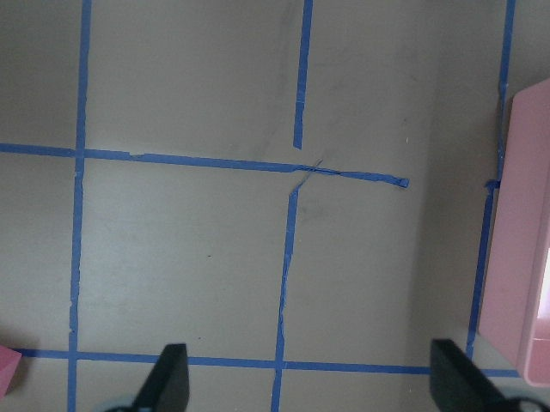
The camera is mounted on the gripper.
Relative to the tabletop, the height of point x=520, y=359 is 88 mm.
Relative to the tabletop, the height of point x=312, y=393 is 0 mm.
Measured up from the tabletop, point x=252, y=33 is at 0 mm.
